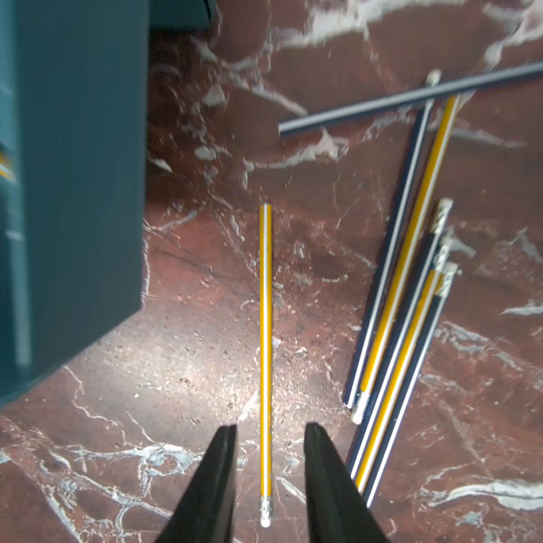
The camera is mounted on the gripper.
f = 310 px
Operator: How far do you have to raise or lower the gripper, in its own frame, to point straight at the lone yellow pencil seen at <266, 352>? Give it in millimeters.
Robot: Down 41 mm.
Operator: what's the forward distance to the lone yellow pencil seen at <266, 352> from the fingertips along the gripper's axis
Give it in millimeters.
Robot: 85 mm.
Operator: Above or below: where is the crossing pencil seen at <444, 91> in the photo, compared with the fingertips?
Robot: Above.
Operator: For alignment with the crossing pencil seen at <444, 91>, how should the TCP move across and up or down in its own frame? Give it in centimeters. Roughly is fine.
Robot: Right 10 cm, up 9 cm.
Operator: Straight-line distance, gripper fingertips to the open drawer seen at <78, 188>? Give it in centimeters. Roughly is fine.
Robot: 9 cm.
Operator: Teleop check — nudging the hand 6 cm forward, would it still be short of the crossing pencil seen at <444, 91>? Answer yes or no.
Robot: Yes.
